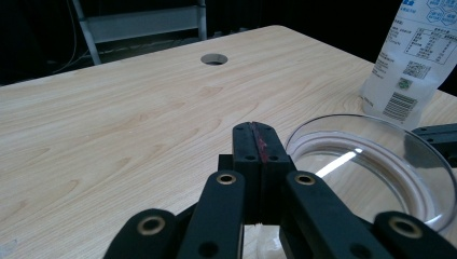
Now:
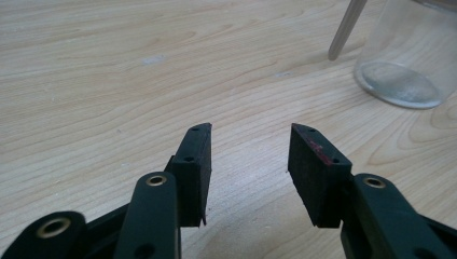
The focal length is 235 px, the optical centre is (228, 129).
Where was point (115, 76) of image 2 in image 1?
out of view
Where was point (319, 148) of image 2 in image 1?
on the gripper
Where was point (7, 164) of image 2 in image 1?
out of view
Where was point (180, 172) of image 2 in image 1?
on the gripper
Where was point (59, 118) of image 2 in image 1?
out of view
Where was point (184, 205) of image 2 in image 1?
on the gripper
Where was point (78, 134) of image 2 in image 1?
out of view
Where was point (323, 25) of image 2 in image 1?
hidden
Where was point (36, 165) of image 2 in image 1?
out of view
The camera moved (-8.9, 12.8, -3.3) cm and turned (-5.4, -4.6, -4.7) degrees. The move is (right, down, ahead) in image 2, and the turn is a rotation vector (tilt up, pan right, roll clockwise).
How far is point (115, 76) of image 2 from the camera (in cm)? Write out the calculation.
Match in image 1: out of view, so can't triangulate
Depth ≈ 20.8 cm
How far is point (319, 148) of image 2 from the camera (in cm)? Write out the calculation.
Match in image 1: it moves with the camera, so can't triangulate
Depth ≈ 8.1 cm
